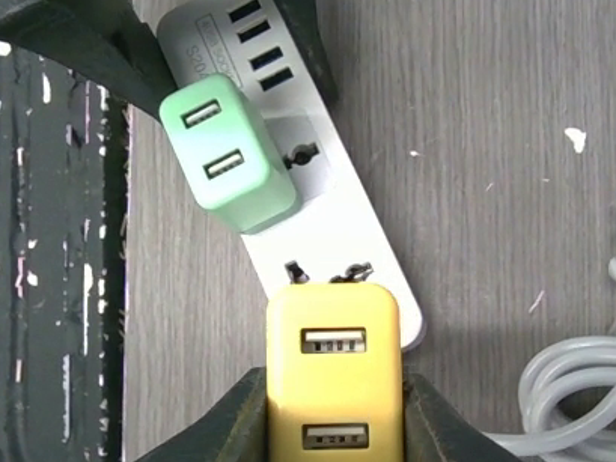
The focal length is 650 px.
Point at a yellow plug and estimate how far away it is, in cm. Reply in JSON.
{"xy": [335, 370], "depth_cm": 12.5}
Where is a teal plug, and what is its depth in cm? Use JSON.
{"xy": [211, 119], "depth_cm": 19.4}
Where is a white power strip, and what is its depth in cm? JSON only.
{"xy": [225, 35], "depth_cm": 24.1}
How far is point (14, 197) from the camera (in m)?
0.30
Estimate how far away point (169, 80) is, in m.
0.24
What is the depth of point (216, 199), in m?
0.19
